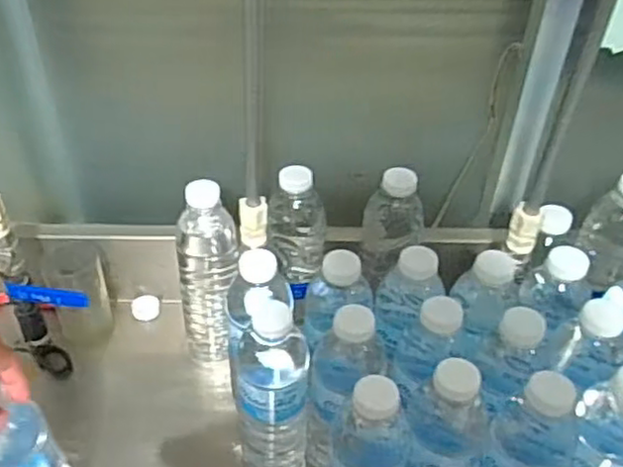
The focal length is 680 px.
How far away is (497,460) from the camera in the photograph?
509mm

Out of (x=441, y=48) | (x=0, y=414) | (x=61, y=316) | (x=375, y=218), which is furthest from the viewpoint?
(x=441, y=48)

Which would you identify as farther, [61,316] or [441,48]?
[441,48]

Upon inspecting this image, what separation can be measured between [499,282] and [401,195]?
0.137 metres

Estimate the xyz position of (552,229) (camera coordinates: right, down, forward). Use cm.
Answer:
(23.0, -0.3, 67.4)

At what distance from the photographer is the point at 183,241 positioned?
650 mm

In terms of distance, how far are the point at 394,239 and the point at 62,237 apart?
0.374m

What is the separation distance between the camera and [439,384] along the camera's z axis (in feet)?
1.589

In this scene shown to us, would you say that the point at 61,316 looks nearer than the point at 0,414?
No

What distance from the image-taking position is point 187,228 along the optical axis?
2.123 feet

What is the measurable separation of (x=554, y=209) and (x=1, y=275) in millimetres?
538

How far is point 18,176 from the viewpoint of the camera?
793 mm

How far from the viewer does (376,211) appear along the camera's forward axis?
2.200 feet

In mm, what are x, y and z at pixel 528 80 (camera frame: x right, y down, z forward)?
(204, -144, 670)

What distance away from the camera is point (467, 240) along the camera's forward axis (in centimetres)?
75.2

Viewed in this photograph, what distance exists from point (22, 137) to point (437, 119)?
1.845 ft

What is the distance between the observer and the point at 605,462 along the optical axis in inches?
20.24

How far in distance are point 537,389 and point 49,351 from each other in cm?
52.0

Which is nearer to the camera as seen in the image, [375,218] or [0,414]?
[0,414]

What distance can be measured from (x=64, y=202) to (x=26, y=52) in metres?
0.191

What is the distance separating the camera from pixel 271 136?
0.825 m

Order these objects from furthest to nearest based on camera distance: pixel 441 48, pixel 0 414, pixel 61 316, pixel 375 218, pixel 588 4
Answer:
pixel 441 48 > pixel 61 316 > pixel 375 218 > pixel 588 4 > pixel 0 414

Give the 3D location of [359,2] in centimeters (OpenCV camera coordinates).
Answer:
(6.0, -30.2, 91.9)
